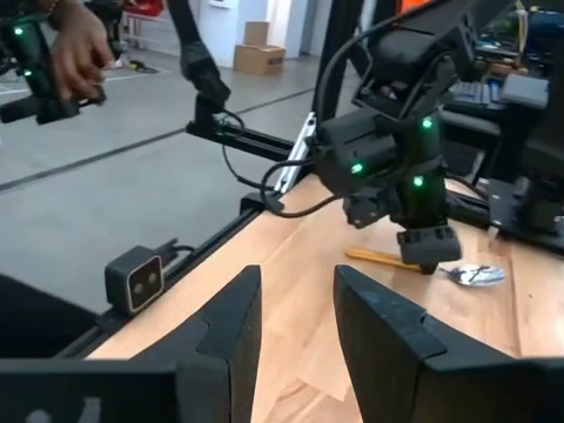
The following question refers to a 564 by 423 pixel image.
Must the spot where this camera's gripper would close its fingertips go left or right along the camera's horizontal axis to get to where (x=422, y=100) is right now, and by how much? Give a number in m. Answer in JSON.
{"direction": "right", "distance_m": 0.122}

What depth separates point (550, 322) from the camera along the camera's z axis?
0.439 m

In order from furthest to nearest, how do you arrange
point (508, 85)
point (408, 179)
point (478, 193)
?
point (508, 85)
point (478, 193)
point (408, 179)

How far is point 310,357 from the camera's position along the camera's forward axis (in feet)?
1.118

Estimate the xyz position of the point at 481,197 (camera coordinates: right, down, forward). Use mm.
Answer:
(359, -24, 700)

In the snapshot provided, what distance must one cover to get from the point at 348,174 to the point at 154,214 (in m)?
1.821

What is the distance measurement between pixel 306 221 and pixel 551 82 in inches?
14.33

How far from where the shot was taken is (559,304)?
18.51 inches

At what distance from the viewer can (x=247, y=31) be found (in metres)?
5.452

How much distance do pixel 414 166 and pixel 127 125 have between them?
3.168 metres

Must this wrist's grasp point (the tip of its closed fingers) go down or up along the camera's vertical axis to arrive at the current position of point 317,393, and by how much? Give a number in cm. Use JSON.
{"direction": "down", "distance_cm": 13.0}

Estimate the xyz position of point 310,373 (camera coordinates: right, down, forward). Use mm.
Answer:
(25, 139, 327)

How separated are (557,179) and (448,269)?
21.3 cm

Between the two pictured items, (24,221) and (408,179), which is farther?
(24,221)

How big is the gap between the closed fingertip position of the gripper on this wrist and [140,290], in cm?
27.3

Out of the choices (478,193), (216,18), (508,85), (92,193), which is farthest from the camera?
(216,18)

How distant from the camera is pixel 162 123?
129.54 inches

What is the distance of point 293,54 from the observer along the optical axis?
615.3 cm

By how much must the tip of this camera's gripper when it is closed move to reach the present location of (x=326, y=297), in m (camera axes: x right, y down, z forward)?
(0.042, 0.074, 0.305)

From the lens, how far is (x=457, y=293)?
0.459 meters

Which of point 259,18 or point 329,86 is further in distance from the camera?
point 259,18

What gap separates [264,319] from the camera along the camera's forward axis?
1.222 ft

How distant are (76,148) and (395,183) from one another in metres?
2.706

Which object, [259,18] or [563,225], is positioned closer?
[563,225]

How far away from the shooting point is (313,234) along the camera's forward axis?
0.523 meters

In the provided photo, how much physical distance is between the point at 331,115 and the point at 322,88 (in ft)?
0.448

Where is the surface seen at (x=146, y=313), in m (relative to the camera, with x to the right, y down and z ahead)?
(-0.129, 0.096, 0.353)
